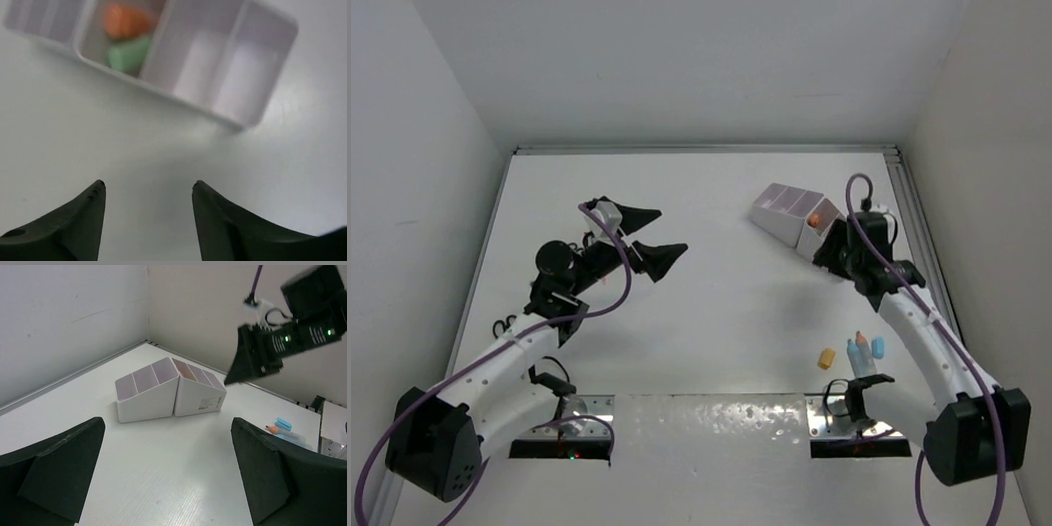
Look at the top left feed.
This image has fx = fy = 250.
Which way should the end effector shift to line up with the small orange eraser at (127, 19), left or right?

left

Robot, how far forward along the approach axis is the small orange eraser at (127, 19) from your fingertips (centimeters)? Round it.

12

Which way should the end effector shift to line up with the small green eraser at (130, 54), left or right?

left

